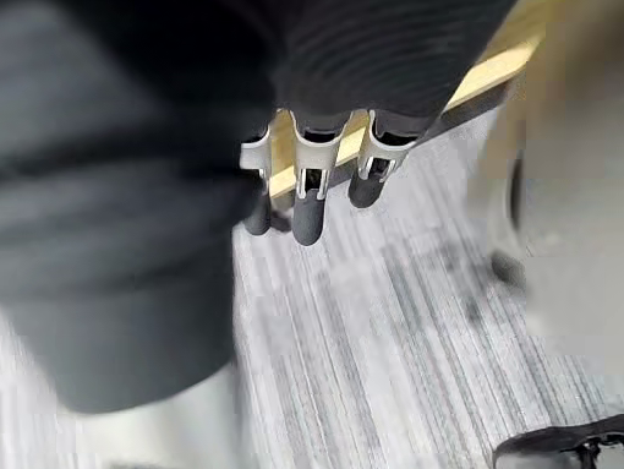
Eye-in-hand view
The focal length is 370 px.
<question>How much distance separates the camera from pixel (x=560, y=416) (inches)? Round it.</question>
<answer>20 in.</answer>
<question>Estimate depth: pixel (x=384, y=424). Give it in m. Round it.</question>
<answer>0.56 m.</answer>
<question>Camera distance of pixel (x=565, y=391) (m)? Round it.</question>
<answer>0.50 m.</answer>
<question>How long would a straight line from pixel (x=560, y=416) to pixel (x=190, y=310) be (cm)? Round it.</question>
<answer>61 cm.</answer>
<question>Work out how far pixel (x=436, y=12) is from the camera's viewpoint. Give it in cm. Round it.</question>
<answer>6 cm.</answer>
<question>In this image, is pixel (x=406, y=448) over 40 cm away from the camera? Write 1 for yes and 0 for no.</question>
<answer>1</answer>
